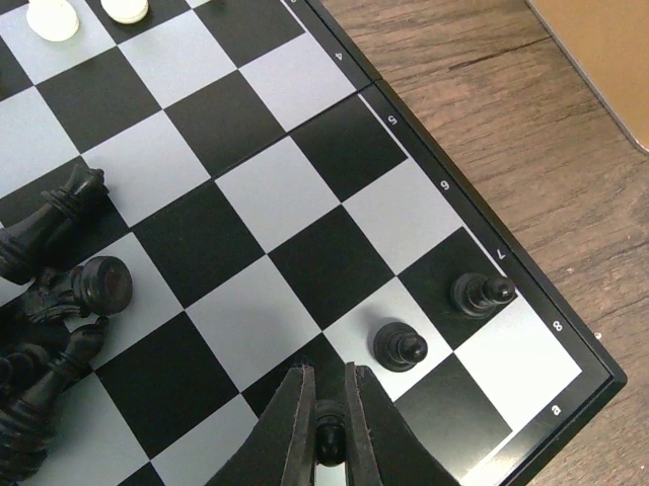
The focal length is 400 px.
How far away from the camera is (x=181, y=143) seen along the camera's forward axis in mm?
139

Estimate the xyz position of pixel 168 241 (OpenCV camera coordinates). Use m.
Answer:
(-0.053, -0.002, 0.131)

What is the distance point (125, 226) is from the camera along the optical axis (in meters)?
0.130

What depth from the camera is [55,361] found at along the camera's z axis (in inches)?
4.33

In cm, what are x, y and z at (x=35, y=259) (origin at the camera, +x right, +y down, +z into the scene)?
(-8.6, 0.4, 11.5)

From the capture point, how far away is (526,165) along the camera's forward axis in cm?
17.0

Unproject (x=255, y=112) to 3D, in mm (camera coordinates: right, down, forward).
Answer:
(-27, -49, 145)

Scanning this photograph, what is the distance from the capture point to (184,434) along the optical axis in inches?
4.65

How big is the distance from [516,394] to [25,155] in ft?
0.600

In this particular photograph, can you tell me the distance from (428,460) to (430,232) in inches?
3.80

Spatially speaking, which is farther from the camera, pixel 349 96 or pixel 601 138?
pixel 601 138

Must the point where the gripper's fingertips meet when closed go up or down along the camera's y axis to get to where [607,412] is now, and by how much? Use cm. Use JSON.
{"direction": "down", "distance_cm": 2.9}

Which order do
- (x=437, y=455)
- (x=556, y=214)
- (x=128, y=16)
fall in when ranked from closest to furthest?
(x=437, y=455), (x=128, y=16), (x=556, y=214)

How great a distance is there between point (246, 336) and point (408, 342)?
51mm

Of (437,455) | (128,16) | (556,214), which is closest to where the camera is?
(437,455)

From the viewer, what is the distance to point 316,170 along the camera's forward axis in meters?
0.142

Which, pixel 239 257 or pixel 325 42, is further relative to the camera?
pixel 325 42

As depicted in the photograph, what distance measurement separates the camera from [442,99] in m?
0.173

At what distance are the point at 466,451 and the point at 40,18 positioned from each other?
20.5cm

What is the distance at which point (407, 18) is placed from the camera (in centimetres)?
18.1

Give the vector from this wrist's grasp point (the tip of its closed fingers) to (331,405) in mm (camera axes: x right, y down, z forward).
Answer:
(0, 7, 9)

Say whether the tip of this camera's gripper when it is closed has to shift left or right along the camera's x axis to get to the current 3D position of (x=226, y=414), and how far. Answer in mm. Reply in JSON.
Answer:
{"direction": "left", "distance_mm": 32}

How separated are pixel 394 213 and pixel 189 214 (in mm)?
71

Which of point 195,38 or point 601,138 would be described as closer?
point 195,38

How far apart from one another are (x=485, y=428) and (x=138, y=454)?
10.8cm

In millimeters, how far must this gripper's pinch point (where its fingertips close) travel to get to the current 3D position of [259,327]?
41

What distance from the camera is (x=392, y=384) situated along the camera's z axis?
5.04 inches
